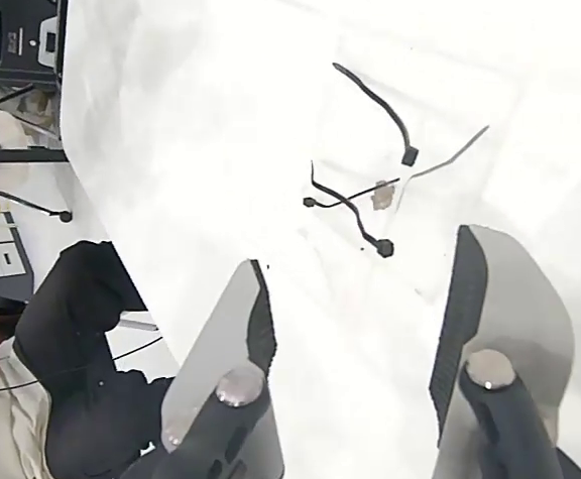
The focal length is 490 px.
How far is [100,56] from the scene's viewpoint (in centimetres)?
42.8

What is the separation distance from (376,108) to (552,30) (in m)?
0.08

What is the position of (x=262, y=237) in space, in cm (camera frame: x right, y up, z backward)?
(-1.6, -0.2, -27.9)

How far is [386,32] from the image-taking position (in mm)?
190

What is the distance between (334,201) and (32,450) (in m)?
0.93

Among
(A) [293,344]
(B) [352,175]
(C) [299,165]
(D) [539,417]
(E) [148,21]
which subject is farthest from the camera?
(E) [148,21]

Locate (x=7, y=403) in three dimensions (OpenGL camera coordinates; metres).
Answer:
(-0.490, -0.292, -0.921)

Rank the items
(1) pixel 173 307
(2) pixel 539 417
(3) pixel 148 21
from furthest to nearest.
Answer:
(1) pixel 173 307, (3) pixel 148 21, (2) pixel 539 417

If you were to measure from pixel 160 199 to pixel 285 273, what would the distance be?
15.1 centimetres

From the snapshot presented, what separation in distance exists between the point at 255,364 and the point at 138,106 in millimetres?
328

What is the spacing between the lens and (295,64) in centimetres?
23.7

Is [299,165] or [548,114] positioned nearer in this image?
[548,114]

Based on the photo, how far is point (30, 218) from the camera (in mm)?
2510

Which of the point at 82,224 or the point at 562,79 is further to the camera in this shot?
the point at 82,224

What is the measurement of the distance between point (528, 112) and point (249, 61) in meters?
0.16

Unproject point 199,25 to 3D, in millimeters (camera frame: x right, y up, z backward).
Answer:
(-56, 124, -300)

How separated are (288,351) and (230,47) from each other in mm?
171

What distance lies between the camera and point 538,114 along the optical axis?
14.5 centimetres

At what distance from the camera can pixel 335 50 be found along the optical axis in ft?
0.70

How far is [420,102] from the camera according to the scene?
0.596 ft

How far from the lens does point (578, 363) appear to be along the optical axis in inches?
5.70

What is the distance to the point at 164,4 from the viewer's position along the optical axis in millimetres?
328
